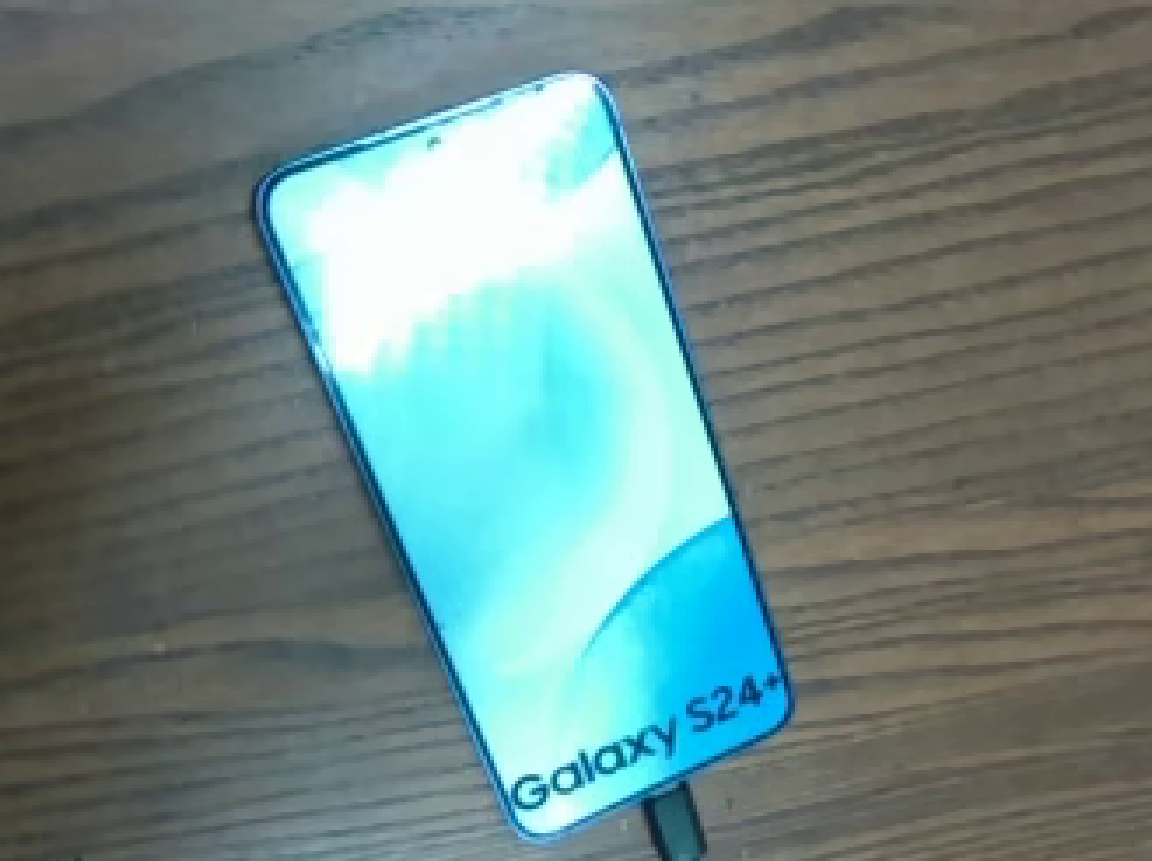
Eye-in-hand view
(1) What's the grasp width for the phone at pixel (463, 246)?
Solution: 7.4cm.
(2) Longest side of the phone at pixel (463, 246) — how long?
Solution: 15.8cm.
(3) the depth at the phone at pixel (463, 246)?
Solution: 23.1cm.
